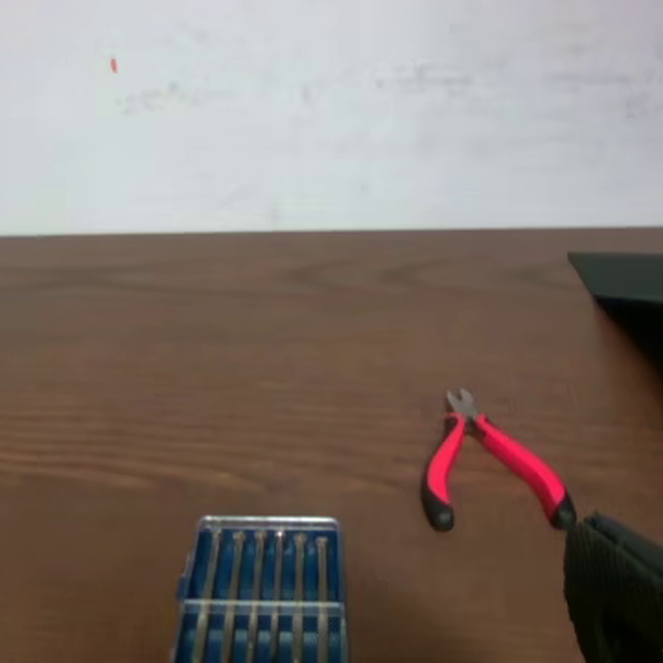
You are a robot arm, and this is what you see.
(1) Fingertips to the handle near (433, 487), what's the distance?
A. 12.1cm
B. 22.8cm
Solution: B
